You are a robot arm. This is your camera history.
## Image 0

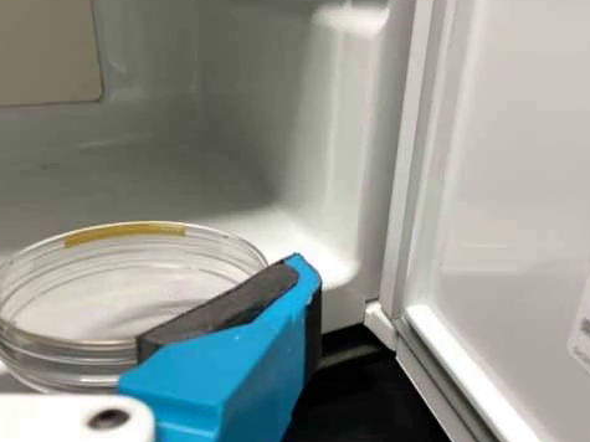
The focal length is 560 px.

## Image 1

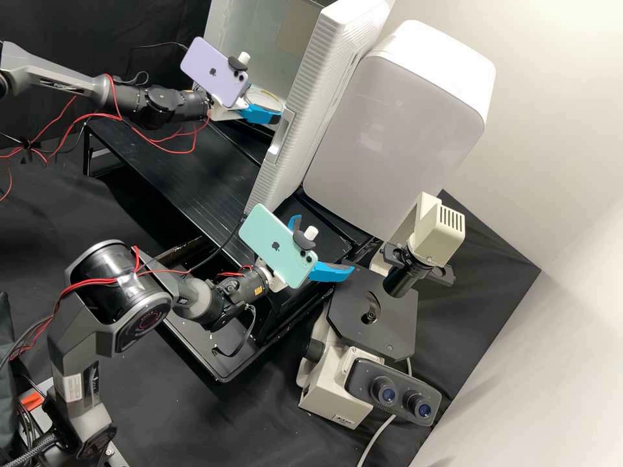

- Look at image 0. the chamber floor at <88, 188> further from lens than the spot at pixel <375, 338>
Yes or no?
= Yes.
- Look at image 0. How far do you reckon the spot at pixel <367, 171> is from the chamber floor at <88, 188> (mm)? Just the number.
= 246
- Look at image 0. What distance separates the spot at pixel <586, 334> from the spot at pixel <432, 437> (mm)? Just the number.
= 181
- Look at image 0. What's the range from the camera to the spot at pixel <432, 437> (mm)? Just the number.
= 331
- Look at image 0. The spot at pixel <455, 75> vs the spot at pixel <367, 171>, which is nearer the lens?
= spot at pixel <455, 75>
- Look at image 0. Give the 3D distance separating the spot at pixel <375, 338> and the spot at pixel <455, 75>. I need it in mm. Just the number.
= 173
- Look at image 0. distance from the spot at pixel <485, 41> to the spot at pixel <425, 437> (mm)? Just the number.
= 229
